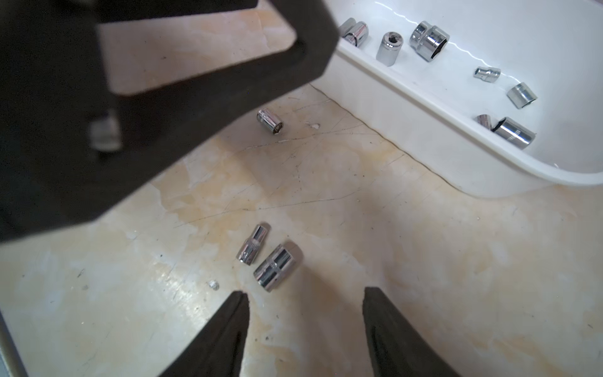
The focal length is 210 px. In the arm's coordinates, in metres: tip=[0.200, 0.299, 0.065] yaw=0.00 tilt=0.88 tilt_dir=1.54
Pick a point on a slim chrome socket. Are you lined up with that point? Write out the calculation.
Slim chrome socket: pixel (252, 245)
Spot straight below the gripper: (302, 298)
Gap right in the image ≈ -0.035 m
Gap up in the image ≈ 0.032 m
Image right, in the arm's axes = (cos(yaw), sin(yaw)) = (cos(0.00), sin(0.00)) = (1.000, 0.000)
Image up, in the arm's axes = (-sin(yaw), cos(yaw)) = (0.000, 1.000)
Move = gap right × image right + gap up × image up = -0.035 × (1.000, 0.000) + 0.032 × (0.000, 1.000) = (-0.035, 0.032) m
New position = tip + move = (0.200, 0.299) + (-0.035, 0.032) = (0.165, 0.331) m
Length of the move = √((-0.035)² + 0.032²) = 0.047 m
Lined up (within 0.02 m)? 0.047 ≥ 0.02, so no
